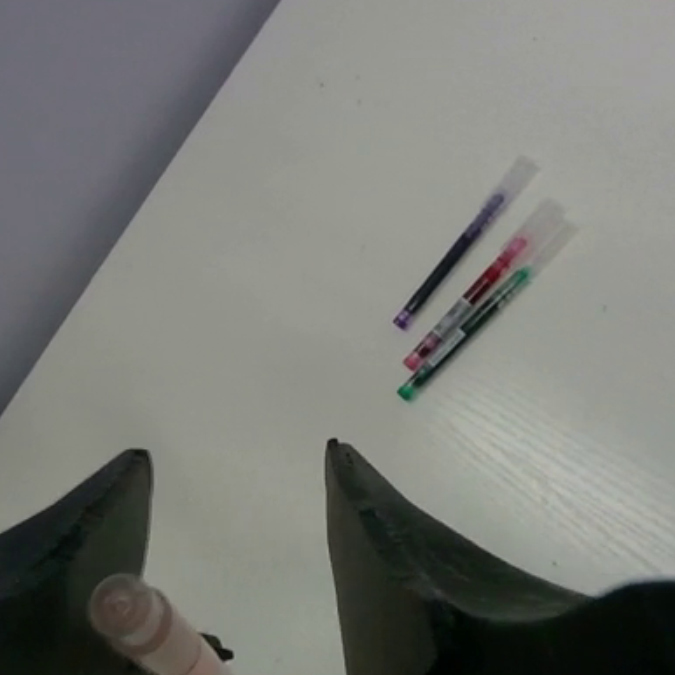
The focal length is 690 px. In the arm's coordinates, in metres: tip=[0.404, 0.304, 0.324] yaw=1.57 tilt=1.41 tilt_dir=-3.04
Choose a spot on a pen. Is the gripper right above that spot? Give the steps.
Pen: pixel (525, 168)
Going straight down, the gripper lands at: (570, 627)
Error right in the image ≈ 0.038 m, ignoring height (the point only appears left of the landing spot because of the viewpoint)
Error up in the image ≈ 0.286 m
Image right, in the arm's axes = (cos(yaw), sin(yaw)) = (cos(1.57), sin(1.57)) = (0.001, 1.000)
Image up, in the arm's axes = (-sin(yaw), cos(yaw)) = (-1.000, 0.001)
Move = error right · image right + error up · image up = 0.038 · (0.001, 1.000) + 0.286 · (-1.000, 0.001) = (-0.286, 0.038) m
Target = tip + move = (0.404, 0.304) + (-0.286, 0.038) = (0.118, 0.342) m
Length of the move = √((-0.286)² + 0.038²) = 0.289 m
Lined up (within 0.02 m)? 0.289 ≥ 0.02, so no
